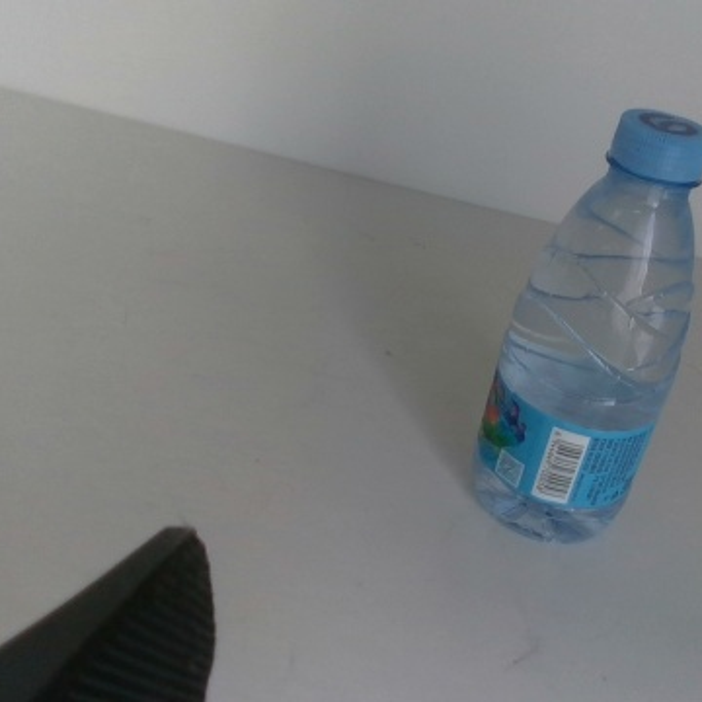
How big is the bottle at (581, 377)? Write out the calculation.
True span ≈ 16.1 cm
Endpoints: (530, 534), (669, 116)
Apparent span = √((669 - 530)² + (534 - 116)²) = 441 px
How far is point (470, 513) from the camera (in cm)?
35.7
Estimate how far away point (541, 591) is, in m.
0.328
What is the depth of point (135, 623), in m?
0.093
